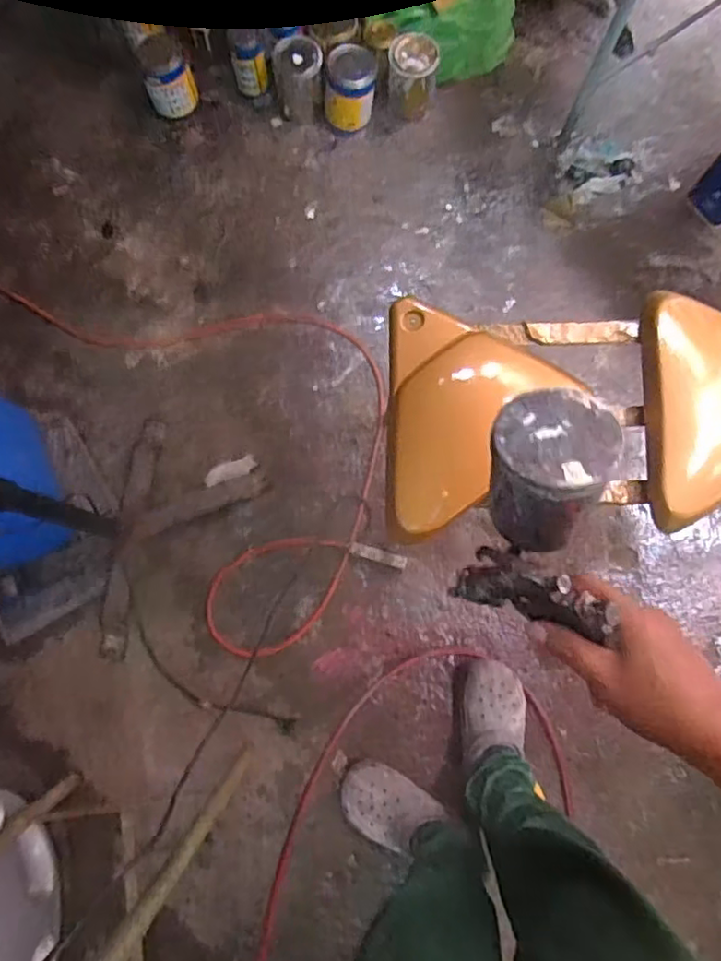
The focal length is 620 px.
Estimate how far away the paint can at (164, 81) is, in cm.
138.0
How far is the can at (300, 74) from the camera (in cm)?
136.0
